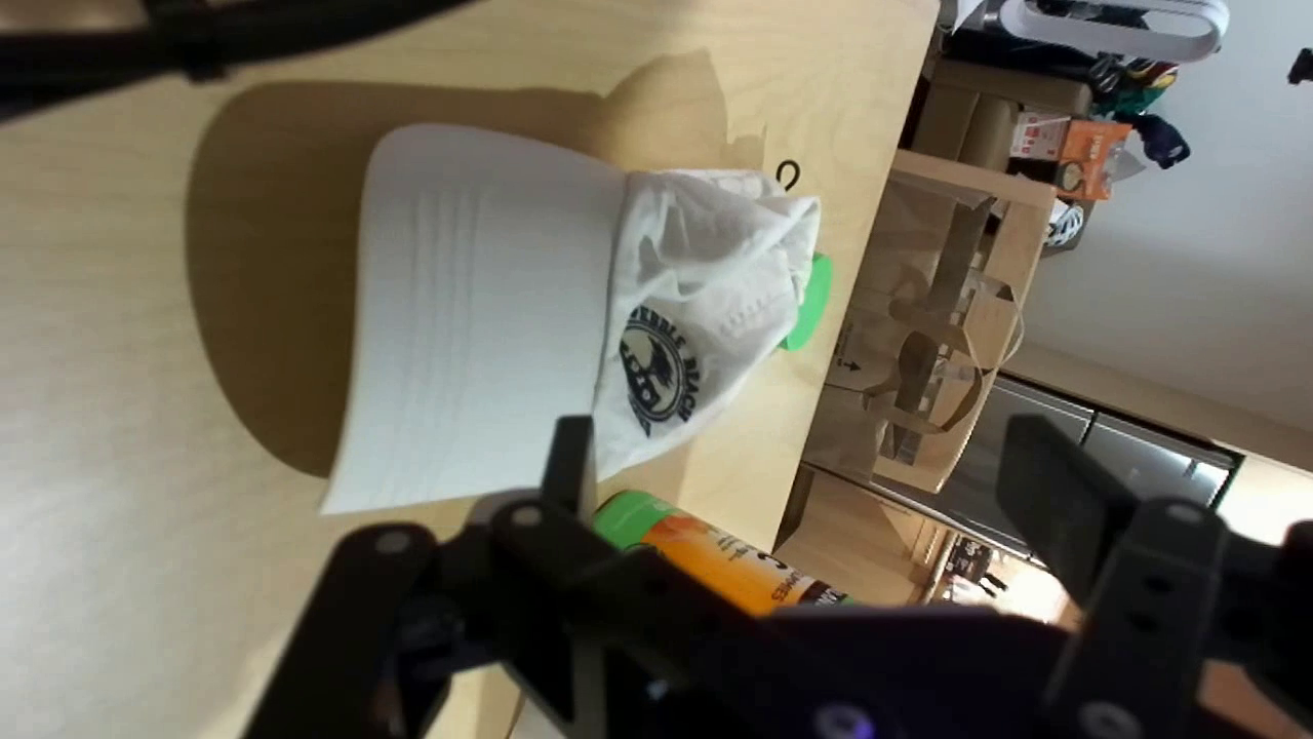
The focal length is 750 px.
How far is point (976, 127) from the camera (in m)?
3.100
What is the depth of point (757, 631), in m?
0.084
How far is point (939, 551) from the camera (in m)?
3.839
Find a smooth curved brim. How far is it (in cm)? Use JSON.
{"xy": [489, 208], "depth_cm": 19.7}
